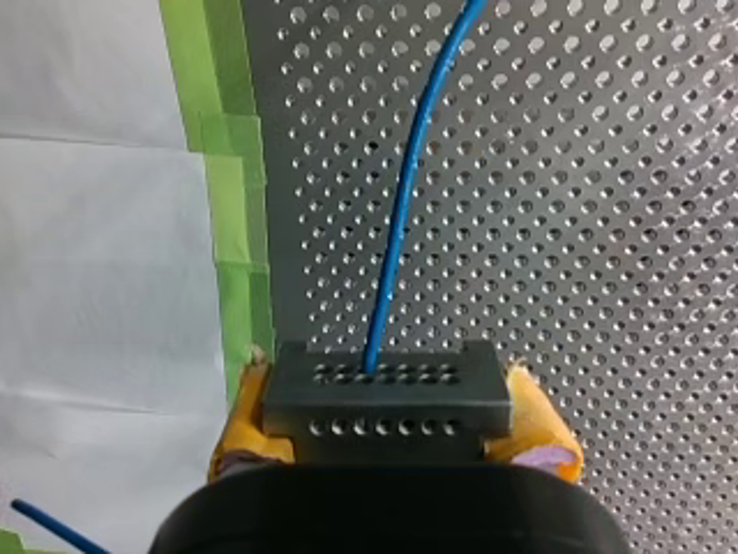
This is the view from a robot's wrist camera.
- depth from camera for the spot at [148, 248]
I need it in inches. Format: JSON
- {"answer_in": 20.3}
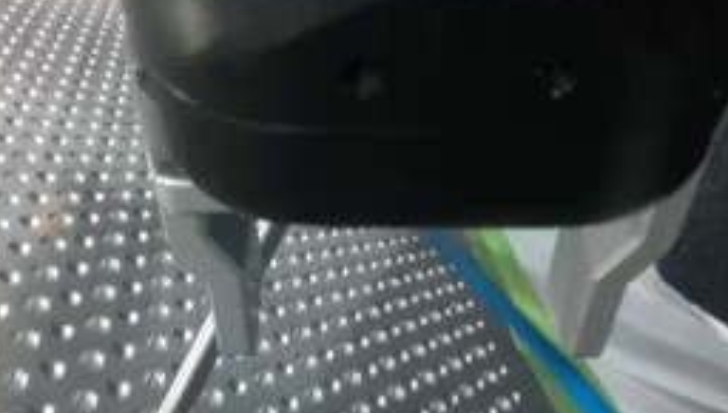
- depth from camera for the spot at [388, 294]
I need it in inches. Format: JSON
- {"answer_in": 16.5}
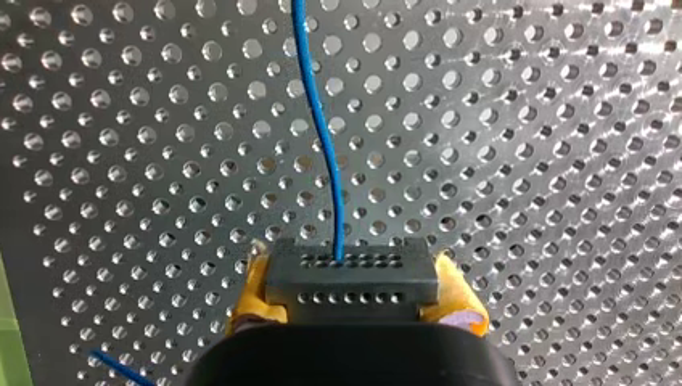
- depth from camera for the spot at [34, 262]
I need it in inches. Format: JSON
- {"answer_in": 11.0}
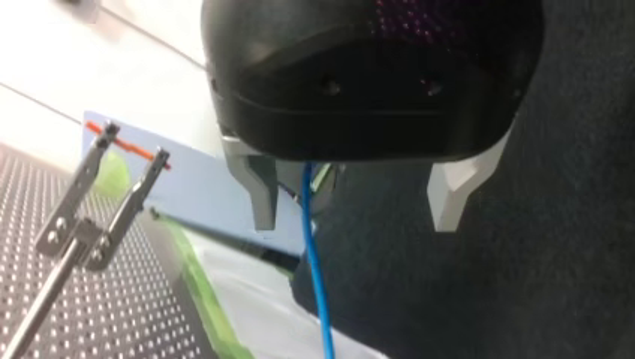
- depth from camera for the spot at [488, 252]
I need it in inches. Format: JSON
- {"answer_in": 30.8}
